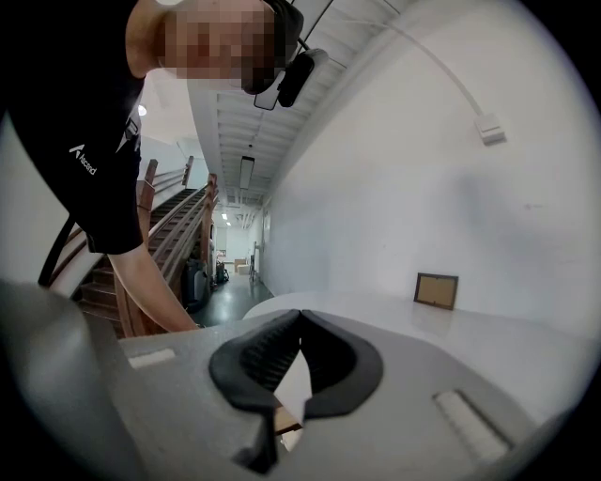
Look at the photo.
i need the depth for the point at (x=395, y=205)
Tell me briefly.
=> The point at (x=395, y=205) sits 0.57 m from the camera.
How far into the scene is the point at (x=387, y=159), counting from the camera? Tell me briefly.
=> From where the picture was taken, the point at (x=387, y=159) is about 0.60 m away.
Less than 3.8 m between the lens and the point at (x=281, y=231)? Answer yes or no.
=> yes
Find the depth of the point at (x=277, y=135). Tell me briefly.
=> The point at (x=277, y=135) has a depth from the camera of 1.85 m.
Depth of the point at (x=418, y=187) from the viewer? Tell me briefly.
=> Relative to the camera, the point at (x=418, y=187) sits at a depth of 0.47 m.
